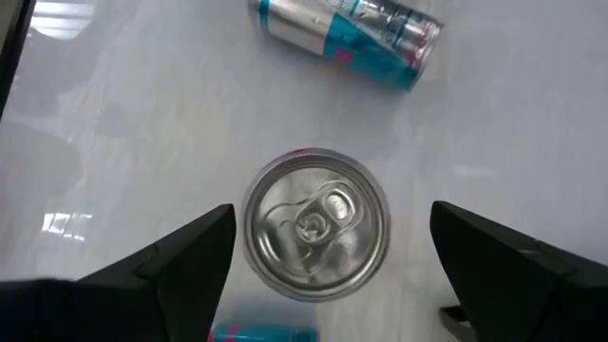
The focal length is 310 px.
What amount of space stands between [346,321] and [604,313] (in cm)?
19.6

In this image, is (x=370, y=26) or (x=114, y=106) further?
(x=114, y=106)

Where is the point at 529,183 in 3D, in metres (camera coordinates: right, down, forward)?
(0.174, 0.010, 0.233)

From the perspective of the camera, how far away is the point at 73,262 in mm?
245

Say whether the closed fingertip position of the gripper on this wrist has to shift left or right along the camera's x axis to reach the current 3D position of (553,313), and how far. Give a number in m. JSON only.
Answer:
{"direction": "right", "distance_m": 0.041}

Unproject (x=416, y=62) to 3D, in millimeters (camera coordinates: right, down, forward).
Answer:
(75, -71, 201)

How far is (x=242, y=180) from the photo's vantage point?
0.246 m

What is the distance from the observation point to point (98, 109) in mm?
262

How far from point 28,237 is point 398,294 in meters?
0.301

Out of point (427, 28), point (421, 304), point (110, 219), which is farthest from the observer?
point (110, 219)

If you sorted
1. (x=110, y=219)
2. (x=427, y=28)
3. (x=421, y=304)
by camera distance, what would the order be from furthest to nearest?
1. (x=110, y=219)
2. (x=421, y=304)
3. (x=427, y=28)

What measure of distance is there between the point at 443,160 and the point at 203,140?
19.2 centimetres

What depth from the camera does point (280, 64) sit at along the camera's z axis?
10.14 inches

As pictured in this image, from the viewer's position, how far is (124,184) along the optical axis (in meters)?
0.252

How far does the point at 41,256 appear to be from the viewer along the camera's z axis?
24.8 centimetres

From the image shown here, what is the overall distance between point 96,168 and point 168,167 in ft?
0.206

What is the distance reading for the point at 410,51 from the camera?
200mm

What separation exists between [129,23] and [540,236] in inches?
14.97

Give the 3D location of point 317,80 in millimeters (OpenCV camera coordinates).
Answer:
(13, -75, 254)

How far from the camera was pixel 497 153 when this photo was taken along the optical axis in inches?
9.34

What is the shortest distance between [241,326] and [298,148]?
0.444 feet

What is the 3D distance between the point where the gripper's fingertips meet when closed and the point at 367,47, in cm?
14.5

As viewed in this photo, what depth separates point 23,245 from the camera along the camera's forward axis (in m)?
0.250

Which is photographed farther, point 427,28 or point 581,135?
point 581,135

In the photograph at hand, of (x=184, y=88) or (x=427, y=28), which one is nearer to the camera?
(x=427, y=28)

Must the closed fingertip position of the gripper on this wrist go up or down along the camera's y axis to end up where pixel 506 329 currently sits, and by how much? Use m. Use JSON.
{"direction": "down", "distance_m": 0.020}

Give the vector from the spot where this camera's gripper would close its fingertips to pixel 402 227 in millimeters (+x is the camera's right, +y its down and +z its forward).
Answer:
(66, 25, 125)
